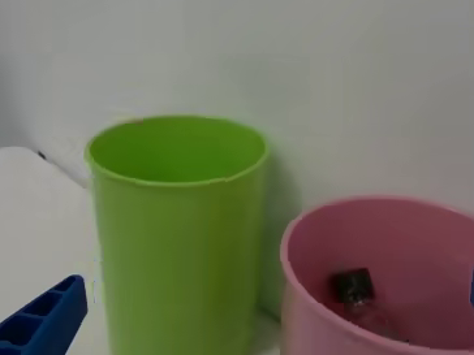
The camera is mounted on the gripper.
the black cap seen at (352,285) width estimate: 32 millimetres.
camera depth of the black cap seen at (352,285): 387 millimetres.
